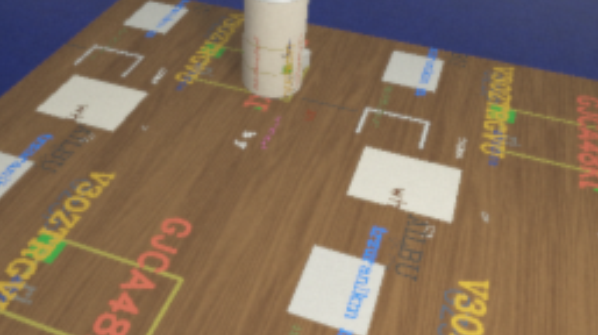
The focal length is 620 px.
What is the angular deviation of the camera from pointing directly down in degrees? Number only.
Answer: 49
